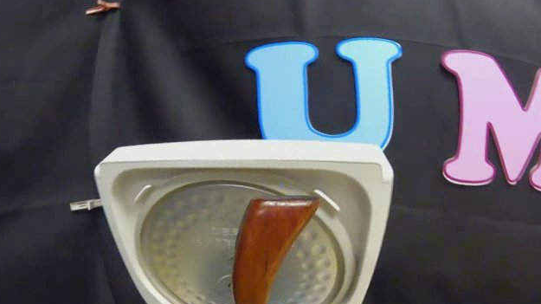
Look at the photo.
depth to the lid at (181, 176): 8 in.
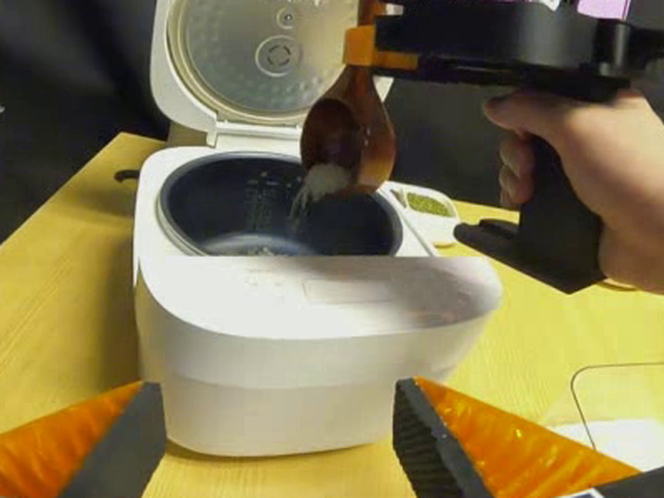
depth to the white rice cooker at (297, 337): 11 in.
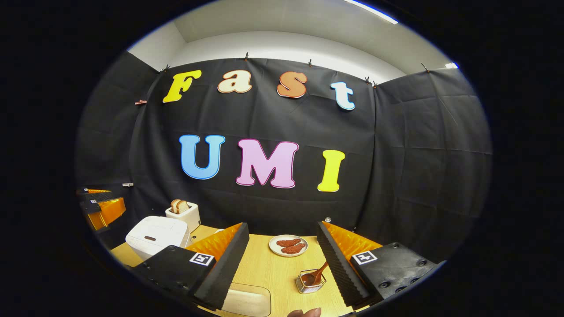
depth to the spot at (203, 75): 29 in.
